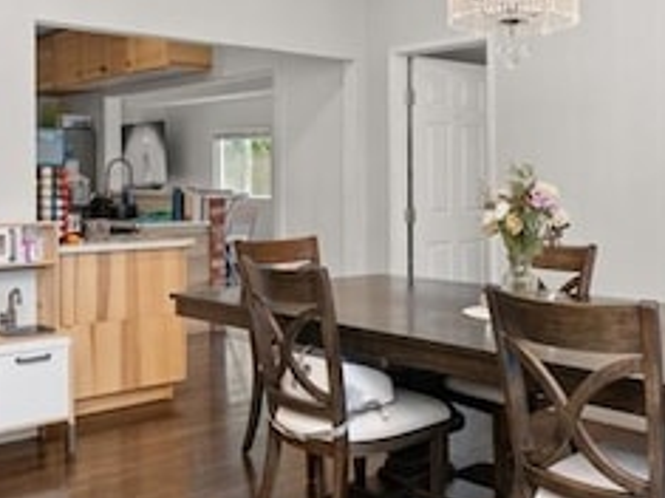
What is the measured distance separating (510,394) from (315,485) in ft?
4.78

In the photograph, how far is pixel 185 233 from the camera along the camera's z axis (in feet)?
24.8

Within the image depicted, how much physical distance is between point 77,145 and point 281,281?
23.2 feet

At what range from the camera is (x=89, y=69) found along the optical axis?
26.6ft

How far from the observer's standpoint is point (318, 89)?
6.14 metres

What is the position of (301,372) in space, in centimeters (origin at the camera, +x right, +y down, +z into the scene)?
(-9, 40, 303)

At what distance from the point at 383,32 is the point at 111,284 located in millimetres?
2314

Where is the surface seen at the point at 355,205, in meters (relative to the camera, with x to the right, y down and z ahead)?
(0.17, -0.30, 5.97)

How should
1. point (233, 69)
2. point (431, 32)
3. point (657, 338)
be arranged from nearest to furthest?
point (657, 338), point (431, 32), point (233, 69)

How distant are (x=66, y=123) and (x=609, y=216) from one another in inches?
253

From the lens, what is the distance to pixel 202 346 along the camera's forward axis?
22.1ft

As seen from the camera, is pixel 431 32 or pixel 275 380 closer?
pixel 275 380

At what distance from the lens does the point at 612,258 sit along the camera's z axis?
14.6ft

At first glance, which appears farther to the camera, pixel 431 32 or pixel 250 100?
pixel 250 100

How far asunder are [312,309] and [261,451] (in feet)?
5.22

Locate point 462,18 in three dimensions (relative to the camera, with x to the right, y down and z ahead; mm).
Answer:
(482, -847, 3206)

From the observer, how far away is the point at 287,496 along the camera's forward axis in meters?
3.60

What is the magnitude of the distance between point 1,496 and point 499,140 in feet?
9.90

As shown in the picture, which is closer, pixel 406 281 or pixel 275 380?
pixel 275 380

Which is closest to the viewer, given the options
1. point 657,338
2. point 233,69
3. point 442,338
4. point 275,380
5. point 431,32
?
point 657,338

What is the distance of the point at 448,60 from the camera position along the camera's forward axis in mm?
5952

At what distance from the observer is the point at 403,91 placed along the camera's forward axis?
5.69 metres

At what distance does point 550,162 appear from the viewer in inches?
187
